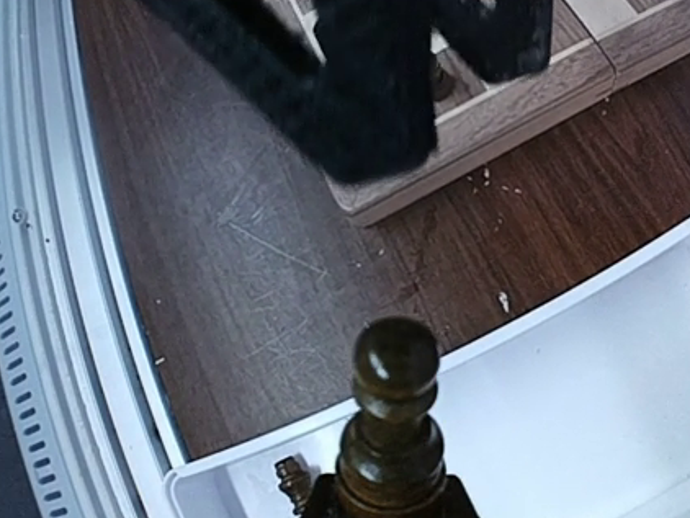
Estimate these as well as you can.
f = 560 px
Who is nearer to the camera, point (82,247) or point (595,159)? point (595,159)
Point (71,22): how much farther than point (537,463)? I need it in metres. 0.145
Does point (129,193) lie farther from the camera than point (623,22)? (yes/no) Yes
camera to point (17,265) distance pls
I need it in metres. 0.335
